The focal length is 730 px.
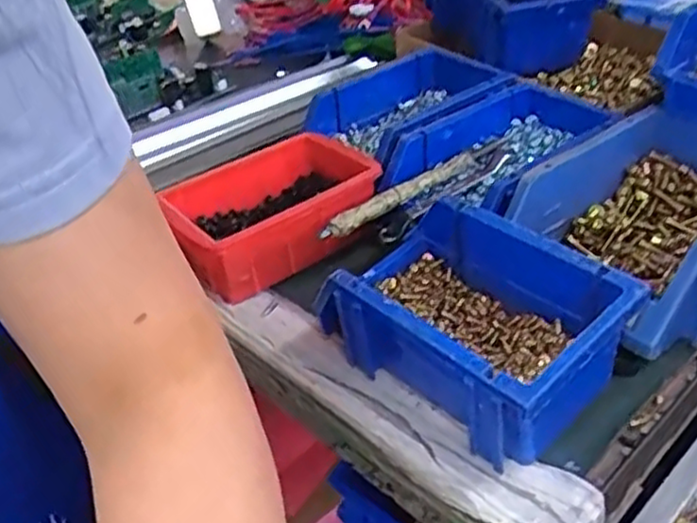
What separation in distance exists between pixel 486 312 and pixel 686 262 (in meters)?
0.114

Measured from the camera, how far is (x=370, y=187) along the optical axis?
536 millimetres

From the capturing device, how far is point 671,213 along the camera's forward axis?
0.499 metres

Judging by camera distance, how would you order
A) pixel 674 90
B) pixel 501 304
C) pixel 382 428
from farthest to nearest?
pixel 674 90
pixel 501 304
pixel 382 428

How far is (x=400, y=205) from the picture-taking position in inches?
20.33

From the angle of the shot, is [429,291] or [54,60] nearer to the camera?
[54,60]

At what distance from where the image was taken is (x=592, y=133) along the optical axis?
536mm

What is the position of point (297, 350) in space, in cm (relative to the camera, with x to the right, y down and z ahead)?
(-3.2, 5.6, 46.5)

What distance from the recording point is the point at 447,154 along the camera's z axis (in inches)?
22.31

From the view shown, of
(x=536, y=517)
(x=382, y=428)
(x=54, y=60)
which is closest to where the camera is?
(x=54, y=60)

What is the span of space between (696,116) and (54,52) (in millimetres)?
426

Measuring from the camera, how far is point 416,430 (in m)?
0.404

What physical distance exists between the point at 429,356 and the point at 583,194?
199mm

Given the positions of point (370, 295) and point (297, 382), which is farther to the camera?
point (297, 382)

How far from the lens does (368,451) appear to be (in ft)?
1.333

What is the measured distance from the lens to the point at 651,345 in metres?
0.388

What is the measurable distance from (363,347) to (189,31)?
1.953 feet

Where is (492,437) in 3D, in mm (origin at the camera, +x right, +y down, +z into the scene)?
(72, 88, 369)

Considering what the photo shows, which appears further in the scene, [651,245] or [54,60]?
[651,245]

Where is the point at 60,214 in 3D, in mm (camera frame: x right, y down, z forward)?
(-94, -15, 241)

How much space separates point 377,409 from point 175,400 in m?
0.177

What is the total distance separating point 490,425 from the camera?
362 mm
